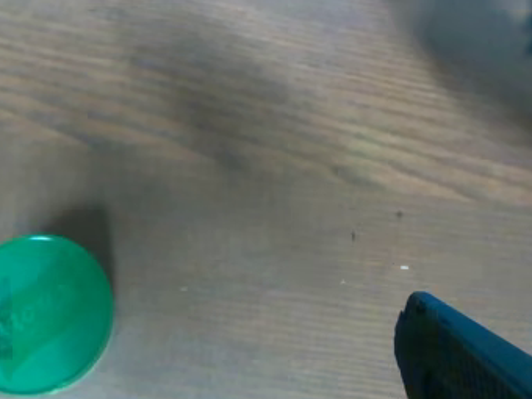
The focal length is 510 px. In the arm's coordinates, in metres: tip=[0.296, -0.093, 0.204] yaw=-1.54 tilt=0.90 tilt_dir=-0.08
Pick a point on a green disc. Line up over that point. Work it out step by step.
Green disc: pixel (39, 276)
Where the gripper would land: (132, 359)
Offset right in the picture ≈ -0.044 m
Offset up in the picture ≈ 0.028 m
Picture right, in the arm's axes = (cos(yaw), sin(yaw)) = (cos(-1.54), sin(-1.54)) = (0.031, -1.000)
Picture up, in the arm's axes = (-sin(yaw), cos(yaw)) = (1.000, 0.031)
Move = offset right × picture right + offset up × picture up = -0.044 × (0.031, -1.000) + 0.028 × (1.000, 0.031) = (0.027, 0.045) m
New position = tip + move = (0.296, -0.093) + (0.027, 0.045) = (0.323, -0.048) m
Distance to move = √(0.027² + 0.045²) = 0.052 m
Lined up before the move (within 0.02 m)? 0.052 ≥ 0.02, so no
